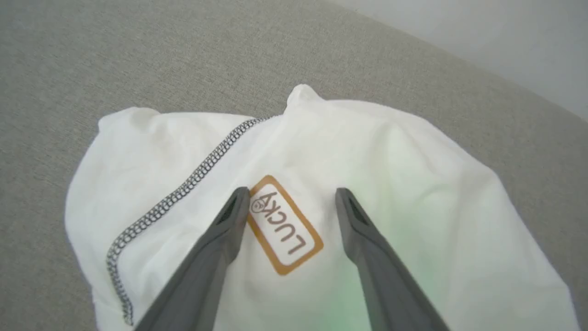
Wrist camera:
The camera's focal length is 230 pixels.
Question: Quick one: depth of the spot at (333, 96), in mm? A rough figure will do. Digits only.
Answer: 210

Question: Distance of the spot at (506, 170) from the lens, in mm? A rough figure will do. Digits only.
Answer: 212

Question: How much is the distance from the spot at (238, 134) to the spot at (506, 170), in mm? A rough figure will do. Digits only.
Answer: 253

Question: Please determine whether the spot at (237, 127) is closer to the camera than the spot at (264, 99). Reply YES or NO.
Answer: YES

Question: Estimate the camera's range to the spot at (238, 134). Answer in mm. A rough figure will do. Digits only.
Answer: 131

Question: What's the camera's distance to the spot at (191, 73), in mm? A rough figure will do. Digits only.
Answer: 197

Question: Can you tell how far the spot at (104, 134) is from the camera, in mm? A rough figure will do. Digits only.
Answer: 132

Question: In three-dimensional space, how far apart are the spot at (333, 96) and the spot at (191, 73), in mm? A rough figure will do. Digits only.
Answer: 127

